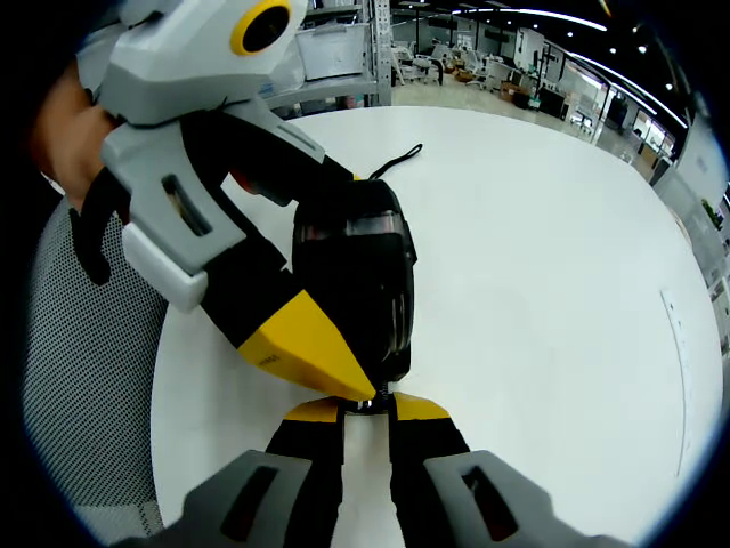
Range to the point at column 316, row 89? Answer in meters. 0.642 m
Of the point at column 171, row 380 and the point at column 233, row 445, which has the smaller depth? the point at column 233, row 445
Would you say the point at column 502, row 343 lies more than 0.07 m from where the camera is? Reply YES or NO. YES
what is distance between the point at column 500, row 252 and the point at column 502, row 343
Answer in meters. 0.075 m
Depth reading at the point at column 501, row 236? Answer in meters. 0.181 m
